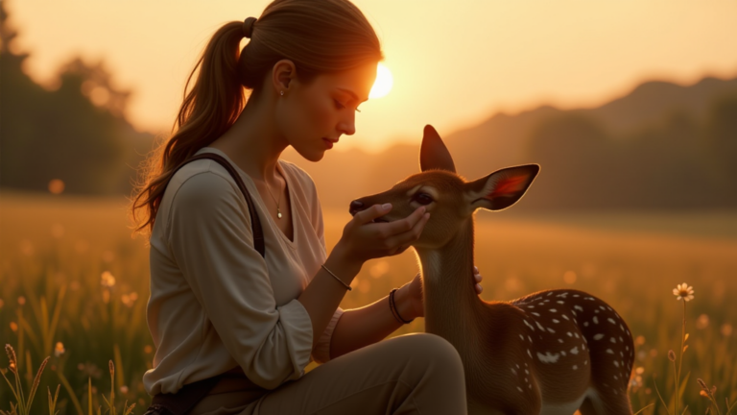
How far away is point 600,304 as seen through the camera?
404 cm

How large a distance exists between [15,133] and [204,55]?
4879 cm

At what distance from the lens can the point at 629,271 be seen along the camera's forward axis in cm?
1303

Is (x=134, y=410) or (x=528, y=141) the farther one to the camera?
(x=528, y=141)

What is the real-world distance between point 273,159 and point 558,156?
72995 millimetres

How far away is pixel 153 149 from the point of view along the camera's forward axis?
4.03m

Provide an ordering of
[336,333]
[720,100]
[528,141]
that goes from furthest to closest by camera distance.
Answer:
[528,141] > [720,100] > [336,333]

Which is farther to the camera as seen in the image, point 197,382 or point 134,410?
point 134,410

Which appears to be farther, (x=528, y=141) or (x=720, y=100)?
(x=528, y=141)

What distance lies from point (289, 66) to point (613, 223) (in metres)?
41.7

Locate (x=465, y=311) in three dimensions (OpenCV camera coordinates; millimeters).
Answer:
(446, 477, 3389)

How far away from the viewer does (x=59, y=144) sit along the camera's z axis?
51.8 meters

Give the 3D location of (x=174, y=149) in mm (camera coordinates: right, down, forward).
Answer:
(-874, -261, 3330)

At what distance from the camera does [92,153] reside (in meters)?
53.8

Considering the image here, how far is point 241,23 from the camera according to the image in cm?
349

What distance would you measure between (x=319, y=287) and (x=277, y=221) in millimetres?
606

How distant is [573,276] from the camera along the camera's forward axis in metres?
10.0

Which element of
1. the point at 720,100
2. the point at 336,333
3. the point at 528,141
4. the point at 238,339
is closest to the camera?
the point at 238,339

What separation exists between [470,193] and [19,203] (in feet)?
89.5

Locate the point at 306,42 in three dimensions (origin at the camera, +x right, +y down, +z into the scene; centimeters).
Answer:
(-27, -71, 318)

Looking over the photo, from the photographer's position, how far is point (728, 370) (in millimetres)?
5203

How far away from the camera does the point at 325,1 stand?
3.28 meters

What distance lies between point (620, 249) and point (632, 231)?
50.7ft
